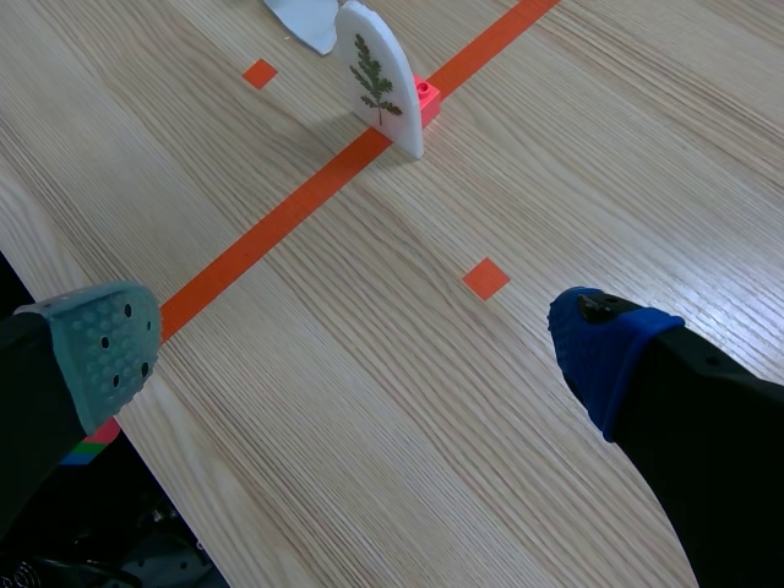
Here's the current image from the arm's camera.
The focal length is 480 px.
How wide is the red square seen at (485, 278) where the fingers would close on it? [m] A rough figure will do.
0.02 meters

